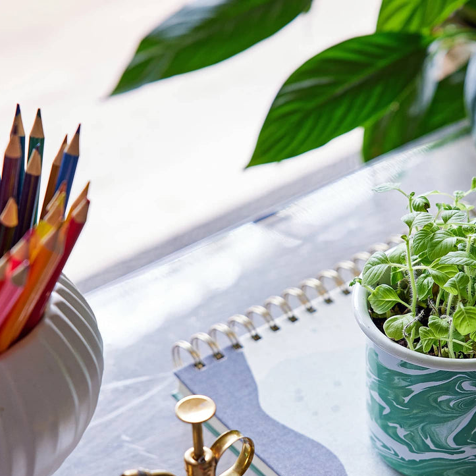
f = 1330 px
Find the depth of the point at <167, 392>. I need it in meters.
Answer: 0.846 m
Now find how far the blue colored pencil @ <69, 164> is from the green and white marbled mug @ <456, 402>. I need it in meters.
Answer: 0.233 m
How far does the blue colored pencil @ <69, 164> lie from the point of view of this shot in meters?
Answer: 0.626 m
